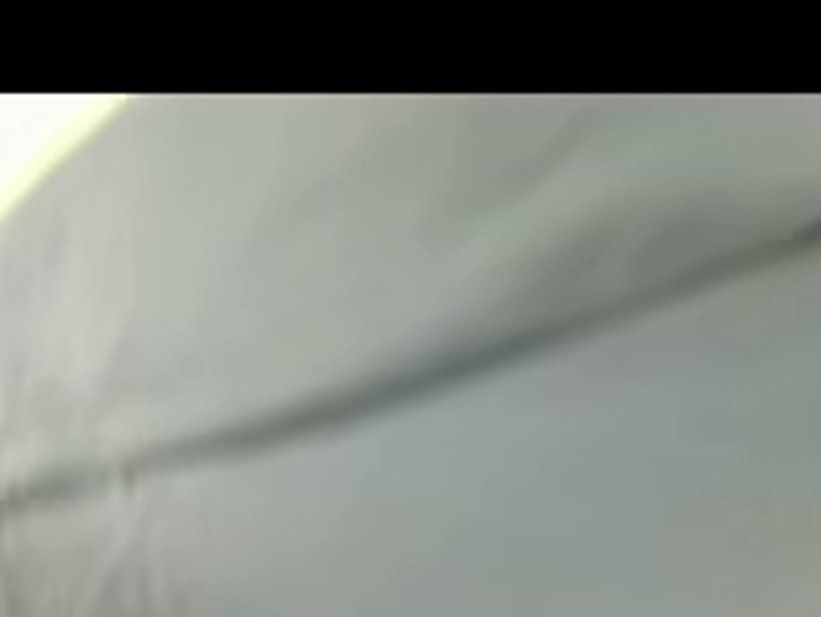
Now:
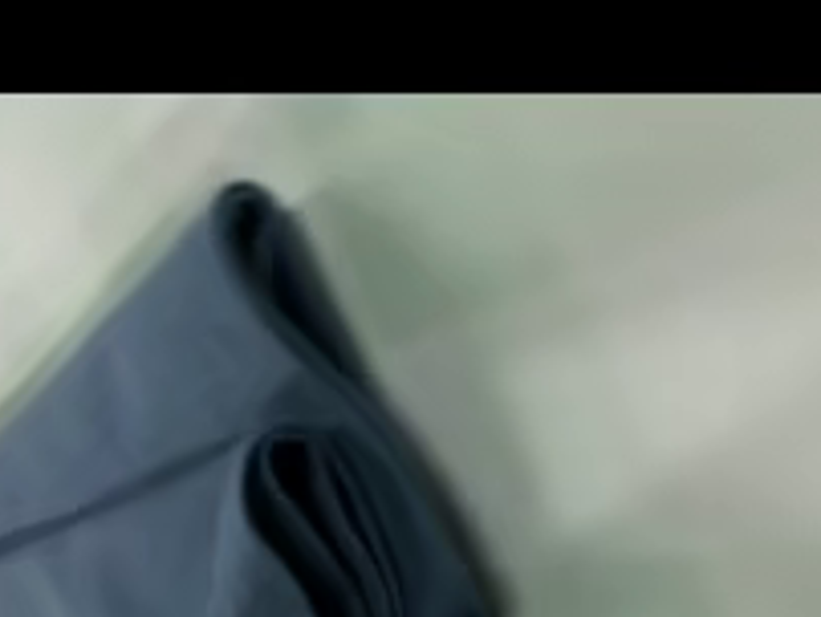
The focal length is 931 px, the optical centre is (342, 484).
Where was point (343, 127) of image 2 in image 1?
out of view
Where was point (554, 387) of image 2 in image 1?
out of view
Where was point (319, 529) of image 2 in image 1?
out of view
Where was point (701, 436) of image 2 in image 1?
out of view
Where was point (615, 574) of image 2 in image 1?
out of view
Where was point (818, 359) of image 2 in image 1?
out of view
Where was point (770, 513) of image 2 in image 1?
out of view
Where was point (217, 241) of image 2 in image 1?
out of view
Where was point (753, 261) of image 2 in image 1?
out of view
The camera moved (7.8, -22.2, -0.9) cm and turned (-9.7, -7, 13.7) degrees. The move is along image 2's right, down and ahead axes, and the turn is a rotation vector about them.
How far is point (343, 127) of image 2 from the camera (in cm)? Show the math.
In image 1: out of view, so can't triangulate
Depth ≈ 14.9 cm
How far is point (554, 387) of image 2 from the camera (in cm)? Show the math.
In image 1: out of view, so can't triangulate
Depth ≈ 14.2 cm
